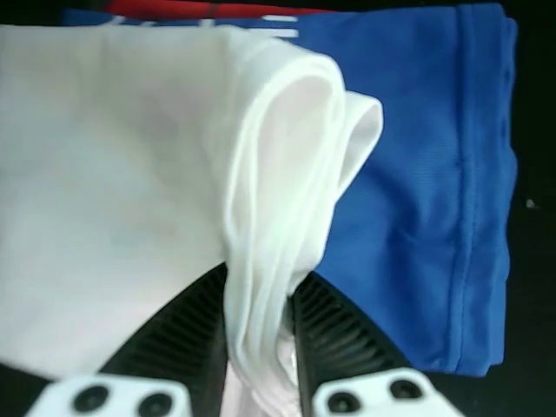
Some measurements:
1. From where this photo was taken, how far away is the point at column 43, row 14?
Judging by eye, the point at column 43, row 14 is 19 cm from the camera.
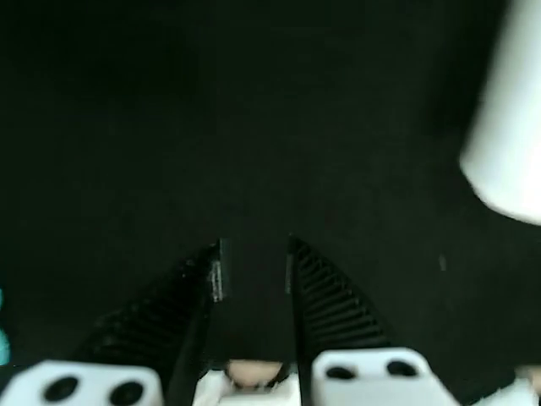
2. From where this photo was taken, how far away is the point at column 147, row 92?
Judging by eye, the point at column 147, row 92 is 19 cm from the camera.
